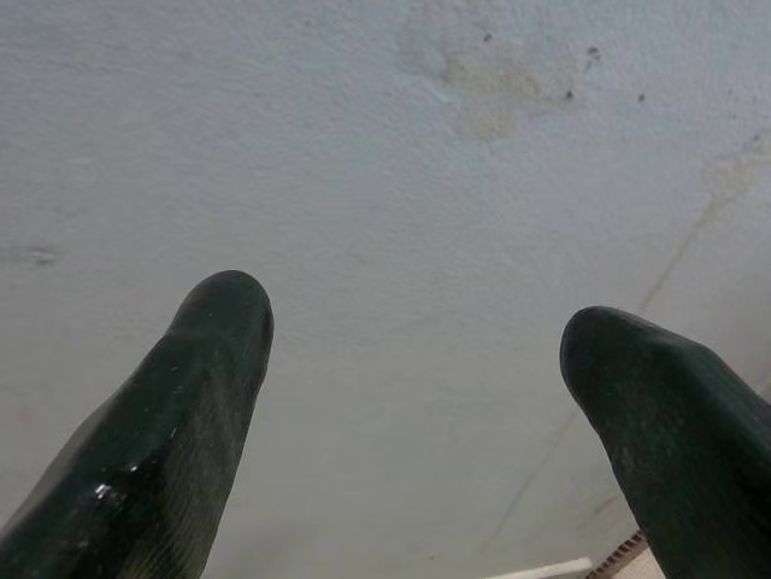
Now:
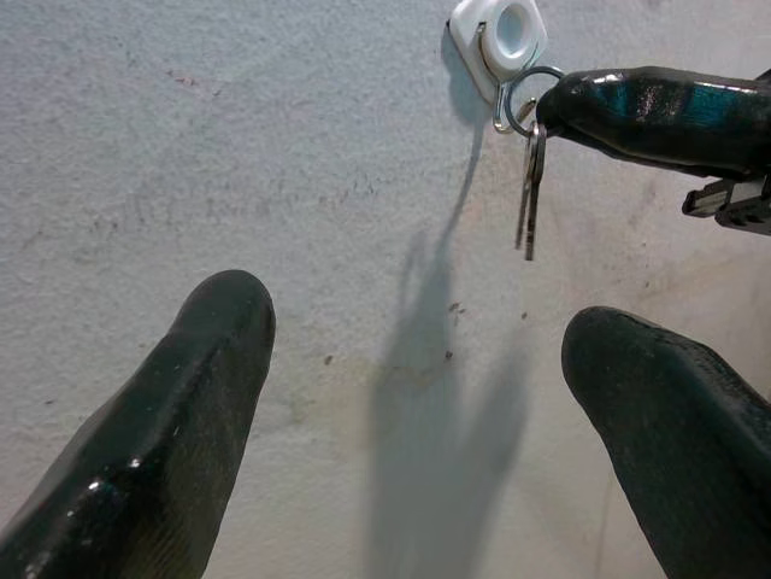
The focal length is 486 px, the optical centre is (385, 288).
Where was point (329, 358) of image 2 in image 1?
[488, 36]
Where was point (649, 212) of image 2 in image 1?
out of view
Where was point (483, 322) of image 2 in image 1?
[608, 82]
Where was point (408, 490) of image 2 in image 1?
[490, 201]
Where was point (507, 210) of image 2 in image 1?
out of view
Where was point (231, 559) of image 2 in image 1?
[360, 168]
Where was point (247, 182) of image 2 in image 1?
out of view
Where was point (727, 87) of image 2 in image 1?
out of view
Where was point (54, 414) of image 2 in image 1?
out of view
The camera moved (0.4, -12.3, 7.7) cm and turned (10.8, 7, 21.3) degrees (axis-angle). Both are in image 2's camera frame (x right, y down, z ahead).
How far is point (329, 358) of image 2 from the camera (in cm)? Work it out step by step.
In image 1: (488, 36)
Lens distortion: small
Without the rotation = (488, 36) rotated by (-10.8, -7, -21.3) degrees = (349, 135)
Disparity in y = 135 - 358 = -223 px
Pixels from centre = 135 - 288 = -153 px
Depth = (focal length · move down - pixels from centre · move ahead) / disparity = (486 · (-12.3) - (-153) · 7.7) / (-223) = (-5977.8 - (-1178.1)) / (-223) = -4799.7 / (-223) = 21.5 cm
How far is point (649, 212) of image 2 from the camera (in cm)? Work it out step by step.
In image 1: out of view, so can't triangulate
Depth by eye ≈ 30.1 cm
